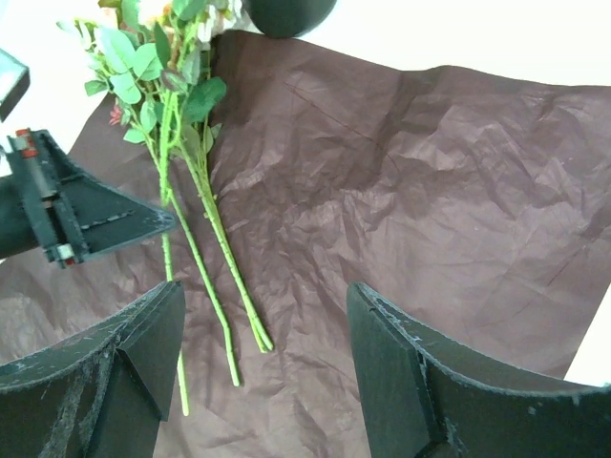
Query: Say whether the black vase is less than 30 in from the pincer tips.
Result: yes
